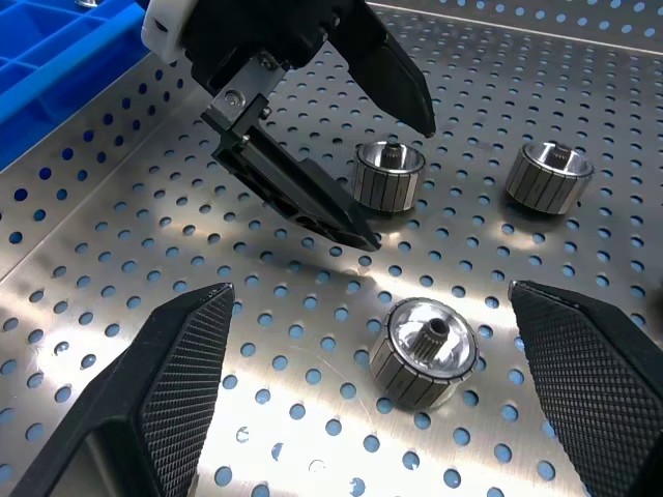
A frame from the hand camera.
Comparing pixel (255, 183) with pixel (184, 203), the nearer to the camera is pixel (255, 183).
Checking pixel (377, 143) against pixel (483, 342), the farther from the camera turns out to be pixel (377, 143).
Of pixel (601, 138) and pixel (51, 223), the one with the larger depth is pixel (601, 138).
Seen from the camera, pixel (179, 172) lies at a depth of 0.26 meters.
The direct distance between pixel (601, 138) and pixel (179, 172) works out to 0.29 meters.
